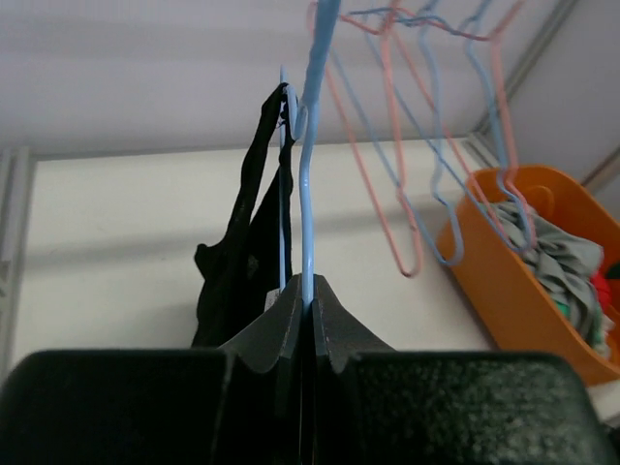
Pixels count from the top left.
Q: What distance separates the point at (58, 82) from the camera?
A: 61.7 centimeters
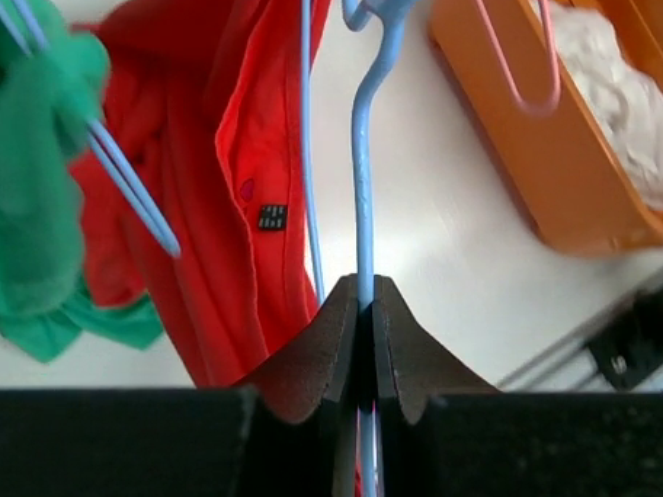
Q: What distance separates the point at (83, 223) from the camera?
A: 40.3 centimeters
